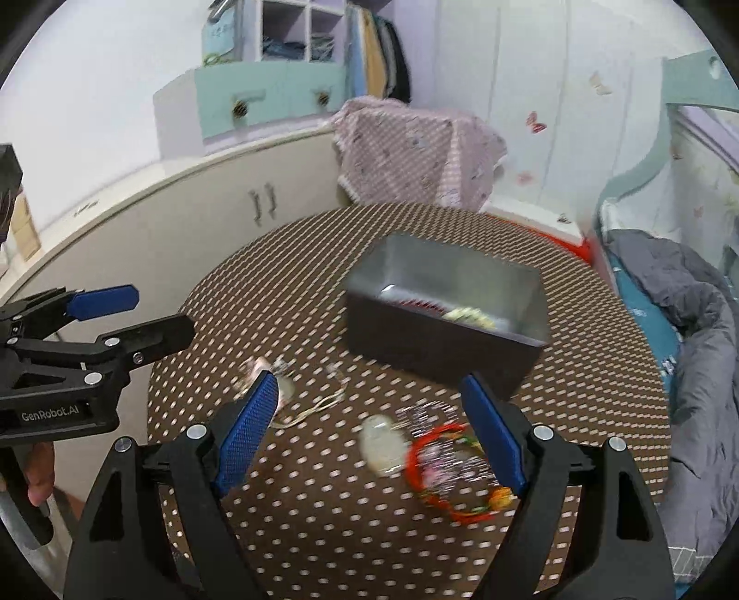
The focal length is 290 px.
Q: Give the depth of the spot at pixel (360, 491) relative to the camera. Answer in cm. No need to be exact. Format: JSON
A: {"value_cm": 15}
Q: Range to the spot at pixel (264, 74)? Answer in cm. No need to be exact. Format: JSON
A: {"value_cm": 67}
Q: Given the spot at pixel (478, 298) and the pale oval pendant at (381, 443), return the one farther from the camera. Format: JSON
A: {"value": "spot at pixel (478, 298)"}
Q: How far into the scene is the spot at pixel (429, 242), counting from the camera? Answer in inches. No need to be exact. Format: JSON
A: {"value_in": 9}
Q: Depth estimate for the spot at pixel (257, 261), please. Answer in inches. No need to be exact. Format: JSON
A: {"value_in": 13}
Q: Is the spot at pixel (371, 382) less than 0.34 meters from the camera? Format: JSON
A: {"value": true}
